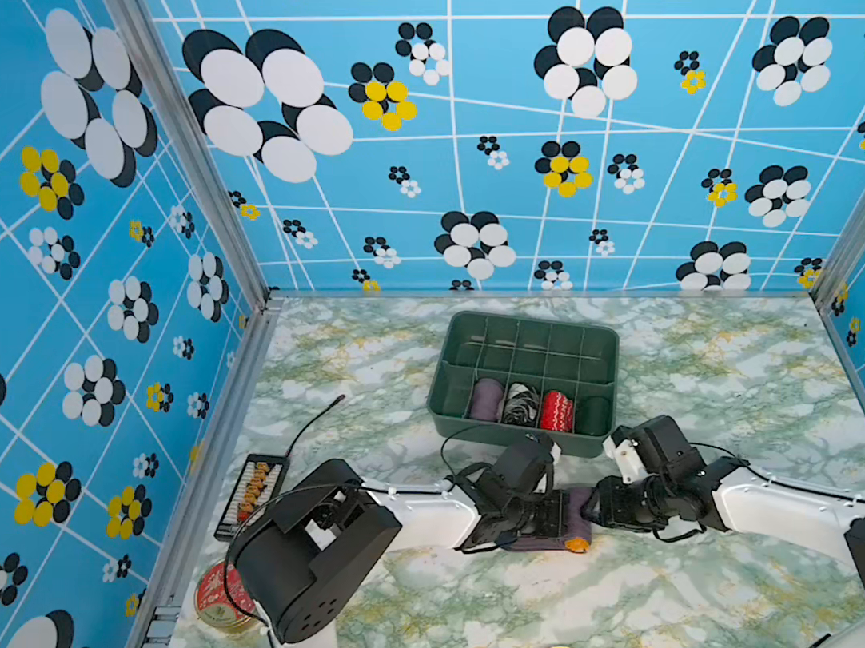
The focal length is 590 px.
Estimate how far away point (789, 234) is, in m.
1.15
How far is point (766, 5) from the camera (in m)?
0.84
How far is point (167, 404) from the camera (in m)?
0.95
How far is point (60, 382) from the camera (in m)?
0.72
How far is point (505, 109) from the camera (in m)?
0.96
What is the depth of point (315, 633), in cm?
49.5
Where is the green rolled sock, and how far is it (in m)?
(591, 407), 0.987 m
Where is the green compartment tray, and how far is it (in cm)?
(552, 379), 100.8 cm
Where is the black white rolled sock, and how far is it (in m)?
(521, 403), 0.978 m
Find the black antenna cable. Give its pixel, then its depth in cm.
(339, 399), 106.2 cm
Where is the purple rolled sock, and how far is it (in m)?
(488, 391), 0.998 m
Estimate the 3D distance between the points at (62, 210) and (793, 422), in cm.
113.5
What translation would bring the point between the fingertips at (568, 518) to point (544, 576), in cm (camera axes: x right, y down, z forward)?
-4.0, 7.4, -4.1
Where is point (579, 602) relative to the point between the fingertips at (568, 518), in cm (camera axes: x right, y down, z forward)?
0.8, 10.2, -6.5
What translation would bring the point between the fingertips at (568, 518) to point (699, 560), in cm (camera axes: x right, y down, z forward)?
19.2, 5.5, -2.8
